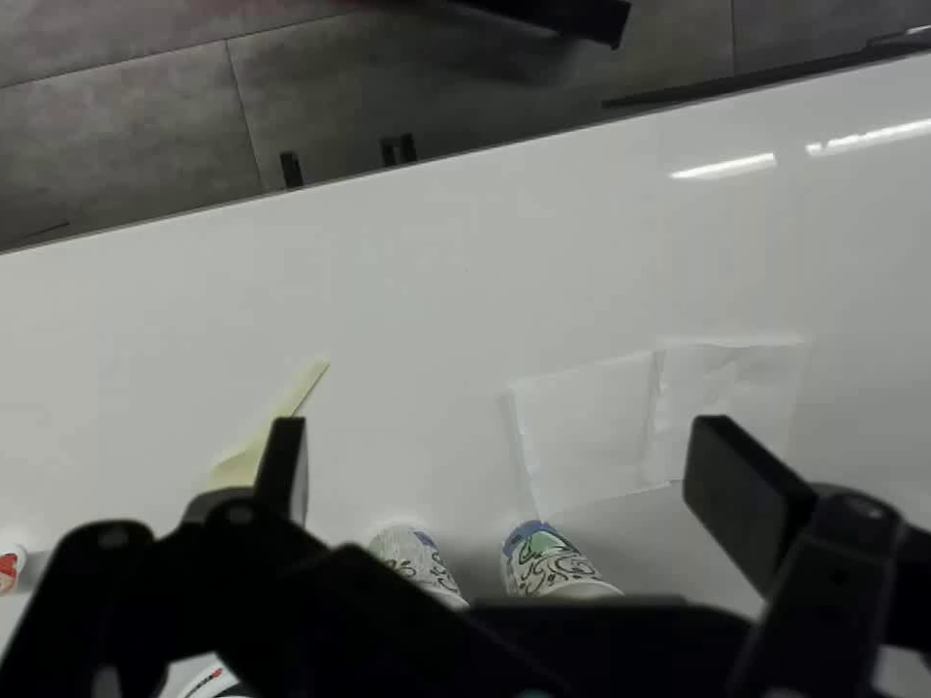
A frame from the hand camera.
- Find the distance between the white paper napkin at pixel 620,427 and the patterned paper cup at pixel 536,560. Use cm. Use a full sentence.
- The white paper napkin at pixel 620,427 and the patterned paper cup at pixel 536,560 sit about 13.3 cm from each other.
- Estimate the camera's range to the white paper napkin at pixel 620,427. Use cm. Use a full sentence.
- Judging by eye, the white paper napkin at pixel 620,427 is 57.8 cm from the camera.
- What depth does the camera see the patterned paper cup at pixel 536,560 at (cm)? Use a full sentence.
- The patterned paper cup at pixel 536,560 has a depth from the camera of 52.8 cm.
